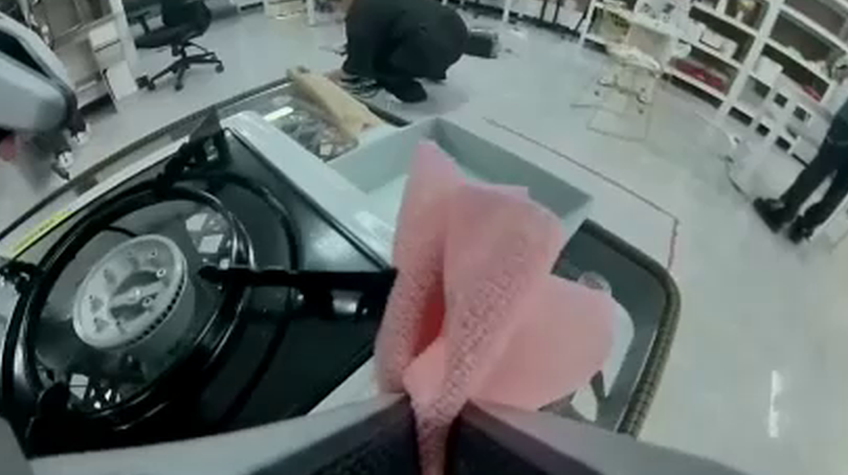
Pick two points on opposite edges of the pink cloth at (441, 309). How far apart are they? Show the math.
True span ~ 8.0 cm
Endpoints: (377, 358), (558, 222)
Apparent span = sqrt((558 - 377)**2 + (358 - 222)**2) = 226 px
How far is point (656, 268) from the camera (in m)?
0.272
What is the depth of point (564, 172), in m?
1.548
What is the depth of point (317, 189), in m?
0.180
